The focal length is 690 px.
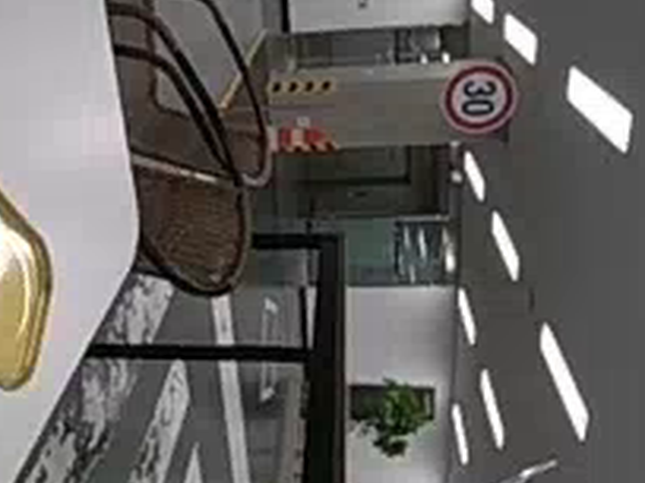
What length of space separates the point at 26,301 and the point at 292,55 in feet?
27.452

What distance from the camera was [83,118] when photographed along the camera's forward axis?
41.0 centimetres

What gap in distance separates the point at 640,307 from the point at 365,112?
9.025 feet

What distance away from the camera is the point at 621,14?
4503mm

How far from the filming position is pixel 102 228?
44.4cm

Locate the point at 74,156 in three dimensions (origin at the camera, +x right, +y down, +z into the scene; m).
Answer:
(-0.150, -0.051, 0.396)

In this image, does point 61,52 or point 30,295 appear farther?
point 61,52

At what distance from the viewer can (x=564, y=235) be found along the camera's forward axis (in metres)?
5.787

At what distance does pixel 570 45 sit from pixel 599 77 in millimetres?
550

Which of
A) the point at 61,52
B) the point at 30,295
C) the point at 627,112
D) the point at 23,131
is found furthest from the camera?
the point at 627,112

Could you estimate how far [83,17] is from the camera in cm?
40.8

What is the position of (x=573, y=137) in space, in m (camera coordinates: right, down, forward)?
(1.834, -0.791, 5.459)

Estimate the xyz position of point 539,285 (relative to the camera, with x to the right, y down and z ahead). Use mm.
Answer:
(1857, 375, 6498)

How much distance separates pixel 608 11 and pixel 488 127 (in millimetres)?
1081

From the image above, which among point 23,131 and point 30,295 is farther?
point 23,131

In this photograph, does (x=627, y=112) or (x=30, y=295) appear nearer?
(x=30, y=295)

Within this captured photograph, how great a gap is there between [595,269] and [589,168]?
71.4 centimetres

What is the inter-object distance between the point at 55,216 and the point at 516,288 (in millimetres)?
6922

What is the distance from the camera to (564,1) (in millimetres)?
5443

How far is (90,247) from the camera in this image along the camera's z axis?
42.1 cm

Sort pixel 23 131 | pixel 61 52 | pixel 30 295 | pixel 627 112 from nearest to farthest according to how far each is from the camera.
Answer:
pixel 30 295 → pixel 23 131 → pixel 61 52 → pixel 627 112

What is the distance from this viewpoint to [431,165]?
9528mm

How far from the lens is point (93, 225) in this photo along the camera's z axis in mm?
427
